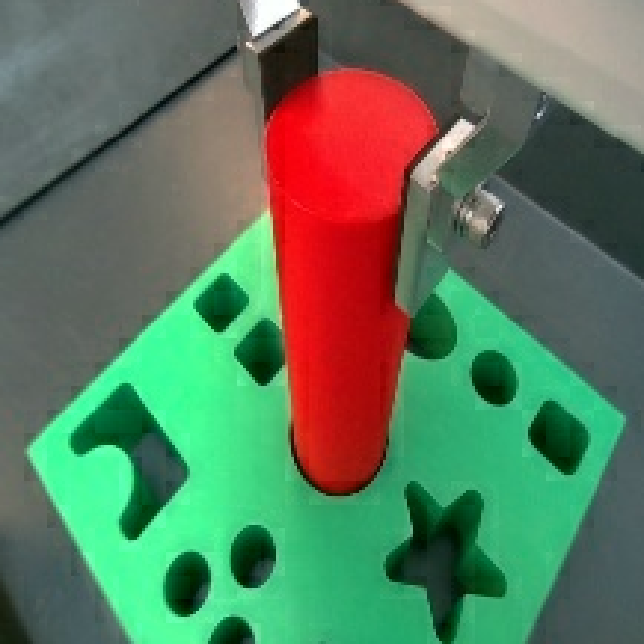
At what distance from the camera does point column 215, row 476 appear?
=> about 23.4 cm
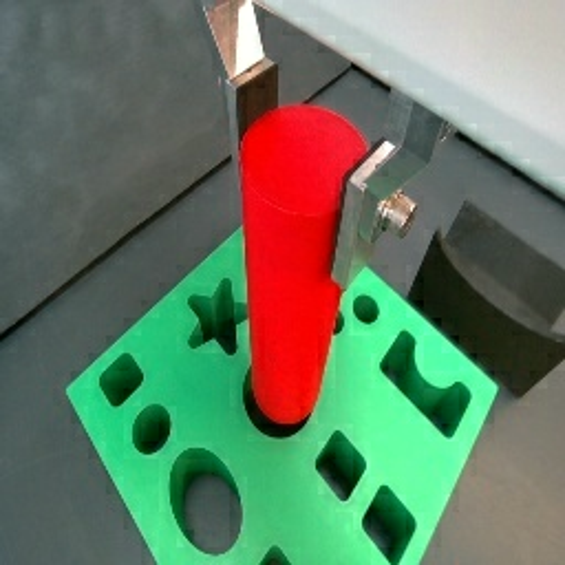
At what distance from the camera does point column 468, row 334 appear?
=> about 31.3 cm
